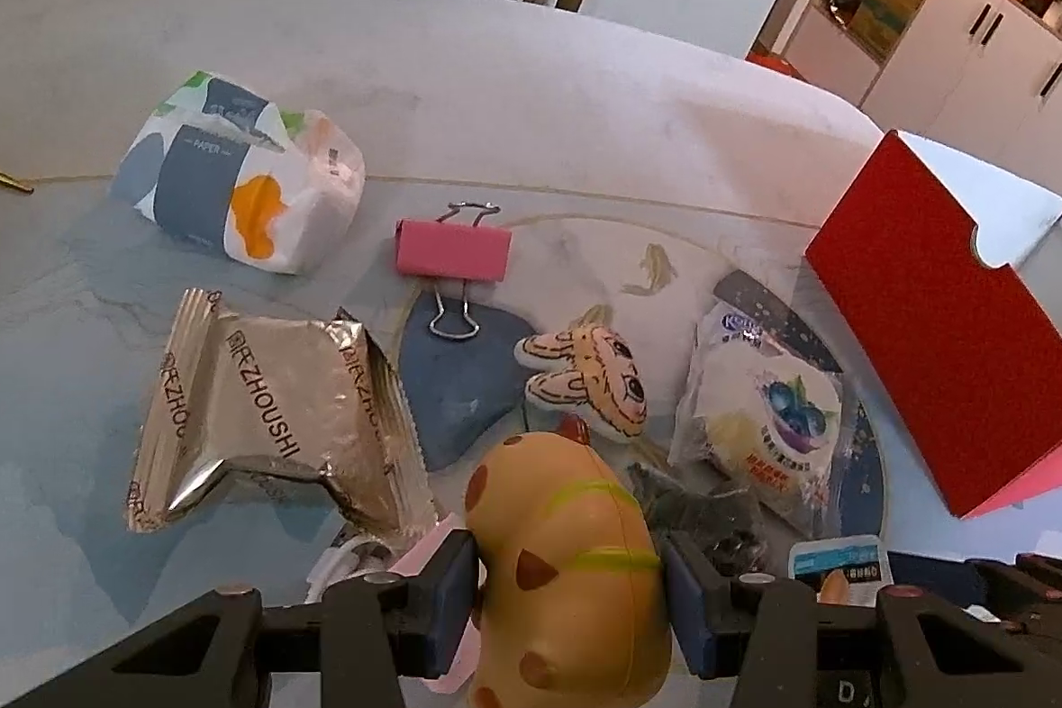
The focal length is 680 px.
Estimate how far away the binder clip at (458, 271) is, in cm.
31.8
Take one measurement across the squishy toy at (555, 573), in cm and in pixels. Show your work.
Actual size ≈ 3.6 cm
Edges: (481, 576), (662, 571)
Apparent size = √((662 - 481)² + (576 - 571)²) = 181 px
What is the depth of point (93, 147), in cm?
29.4
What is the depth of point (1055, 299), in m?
0.494
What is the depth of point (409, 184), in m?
0.349
